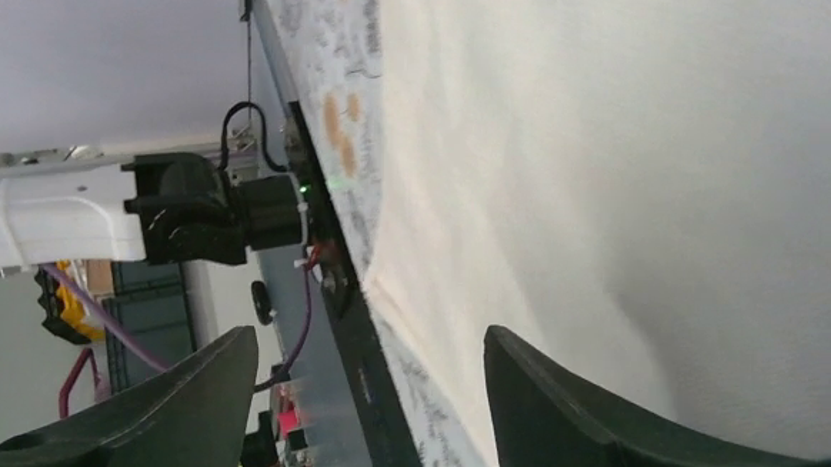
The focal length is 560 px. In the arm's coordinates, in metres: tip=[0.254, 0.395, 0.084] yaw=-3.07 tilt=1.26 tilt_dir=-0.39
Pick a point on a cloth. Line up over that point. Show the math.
Cloth: pixel (607, 86)
Where the gripper would land: (582, 295)
Offset right in the picture ≈ -0.003 m
Offset up in the picture ≈ 0.061 m
Picture right, in the arm's axes = (cos(yaw), sin(yaw)) = (cos(-3.07), sin(-3.07)) = (-0.997, -0.072)
Picture up, in the arm's axes = (-sin(yaw), cos(yaw)) = (0.072, -0.997)
Move = offset right × picture right + offset up × picture up = -0.003 × (-0.997, -0.072) + 0.061 × (0.072, -0.997) = (0.007, -0.061) m
New position = tip + move = (0.254, 0.395) + (0.007, -0.061) = (0.261, 0.334) m
Length of the move = √(0.007² + (-0.061)²) = 0.061 m
Lined up before moving (within 0.02 m)? 0.061 ≥ 0.02, so no
